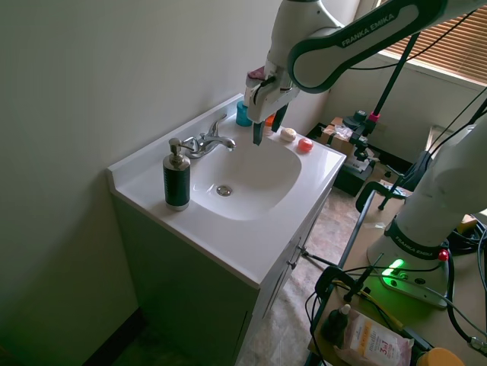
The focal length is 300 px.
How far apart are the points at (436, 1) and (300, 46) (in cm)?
21.3
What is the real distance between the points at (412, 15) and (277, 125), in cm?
44.6
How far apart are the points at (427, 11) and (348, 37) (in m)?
0.115
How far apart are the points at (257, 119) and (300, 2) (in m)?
0.251
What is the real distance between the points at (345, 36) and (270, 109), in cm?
26.2
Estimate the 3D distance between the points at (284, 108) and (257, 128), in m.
0.111
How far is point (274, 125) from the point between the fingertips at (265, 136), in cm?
4.3
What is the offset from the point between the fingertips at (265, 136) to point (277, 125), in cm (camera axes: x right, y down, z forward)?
3.3, -3.2, 0.6
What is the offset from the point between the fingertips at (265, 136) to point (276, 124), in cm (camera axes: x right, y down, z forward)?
3.1, -3.4, 0.6
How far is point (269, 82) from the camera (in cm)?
69.3
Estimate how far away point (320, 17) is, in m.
0.604
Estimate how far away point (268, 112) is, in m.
0.743
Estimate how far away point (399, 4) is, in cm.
46.6
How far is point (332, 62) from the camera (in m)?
0.541
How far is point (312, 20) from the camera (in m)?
0.606
